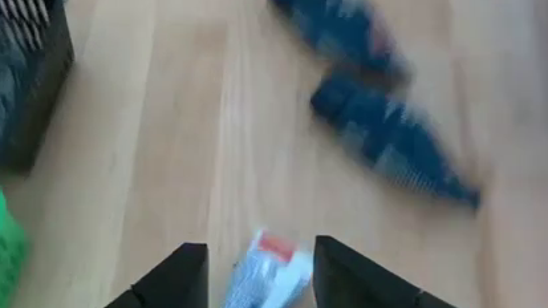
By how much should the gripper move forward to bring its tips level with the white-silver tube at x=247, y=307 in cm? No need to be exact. around 7cm
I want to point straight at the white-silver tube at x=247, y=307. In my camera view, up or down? down
